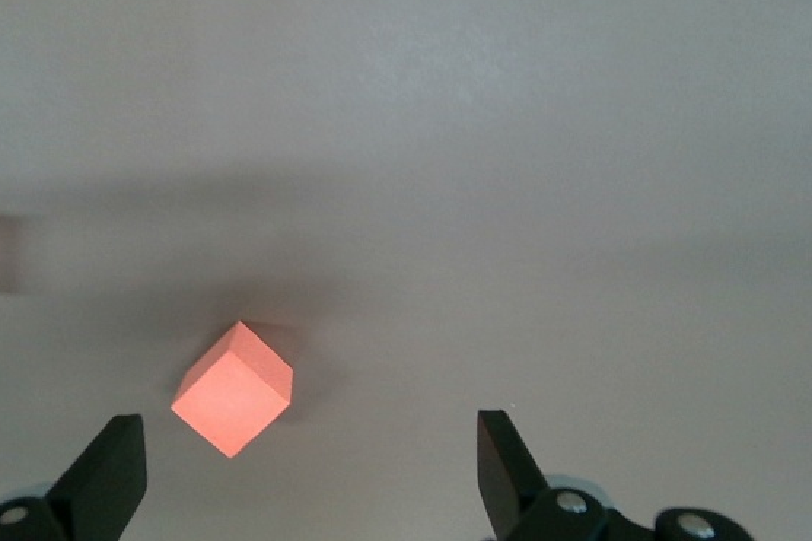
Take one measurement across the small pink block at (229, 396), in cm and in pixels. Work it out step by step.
Actual size ≈ 7.7 cm
Edges: (197, 429), (273, 353)
Size in pixels = √((273 - 197)² + (429 - 353)²) = 107 px
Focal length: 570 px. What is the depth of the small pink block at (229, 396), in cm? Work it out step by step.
Distance from the camera = focal length · actual size / size in pixels = 570 · 7.7 / 107 = 41.0 cm
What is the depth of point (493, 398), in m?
0.469
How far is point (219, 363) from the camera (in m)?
0.393
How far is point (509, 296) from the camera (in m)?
0.453
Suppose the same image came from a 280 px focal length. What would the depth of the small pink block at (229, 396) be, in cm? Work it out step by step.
Distance from the camera = focal length · actual size / size in pixels = 280 · 7.7 / 107 = 20.1 cm
